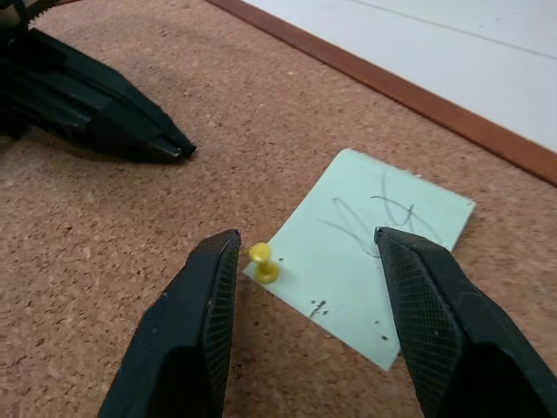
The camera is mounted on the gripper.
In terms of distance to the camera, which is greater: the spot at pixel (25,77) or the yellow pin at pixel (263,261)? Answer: The more distant is the spot at pixel (25,77).
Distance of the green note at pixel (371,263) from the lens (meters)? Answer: Somewhere near 0.109 meters.
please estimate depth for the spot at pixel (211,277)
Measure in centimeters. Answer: Somewhere near 8.0 centimeters.
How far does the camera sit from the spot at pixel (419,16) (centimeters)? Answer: Somewhere near 25.3 centimeters.
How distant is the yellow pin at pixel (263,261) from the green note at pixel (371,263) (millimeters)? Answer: Close to 36 millimeters.
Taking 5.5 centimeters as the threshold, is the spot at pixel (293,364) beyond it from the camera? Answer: Yep
